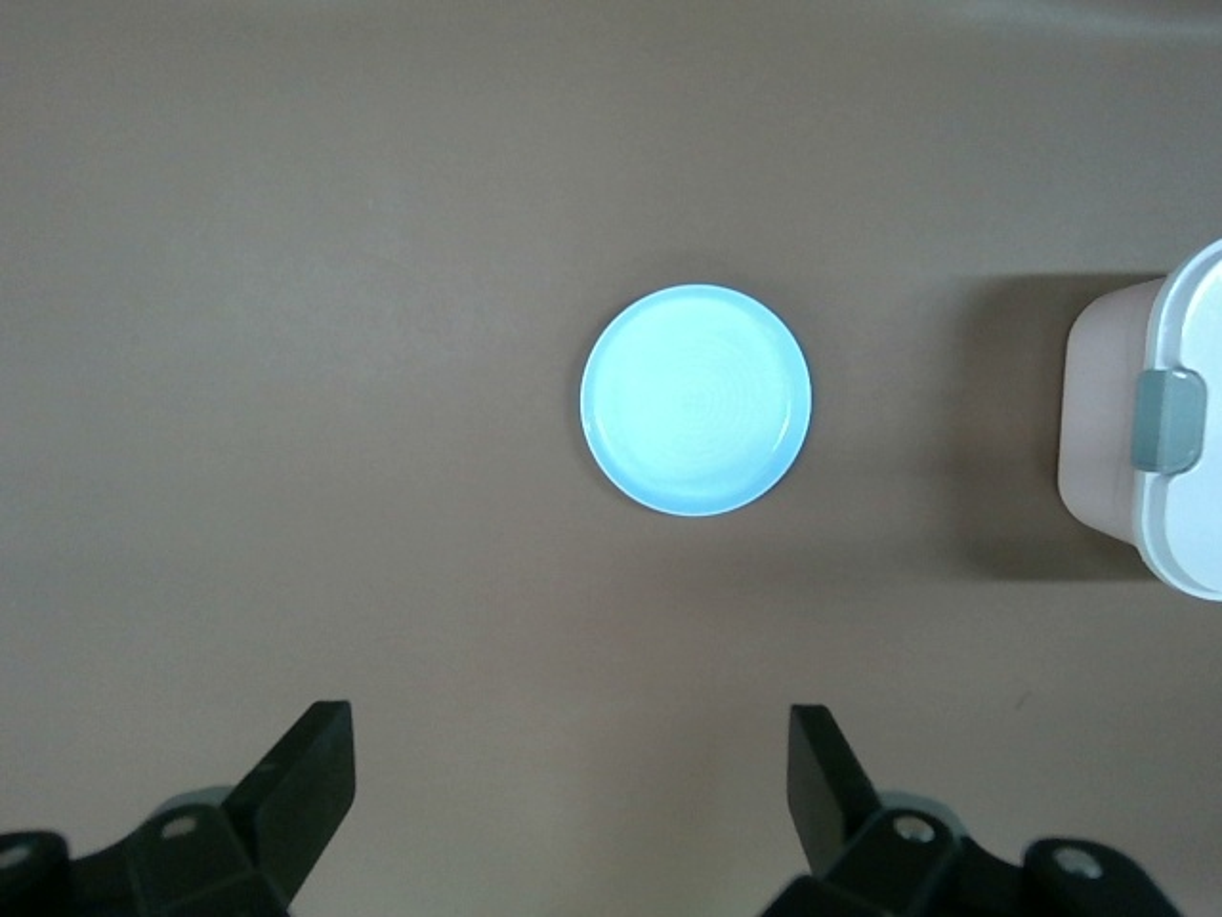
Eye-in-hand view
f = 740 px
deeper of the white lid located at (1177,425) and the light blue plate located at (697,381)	the light blue plate
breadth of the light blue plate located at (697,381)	187mm
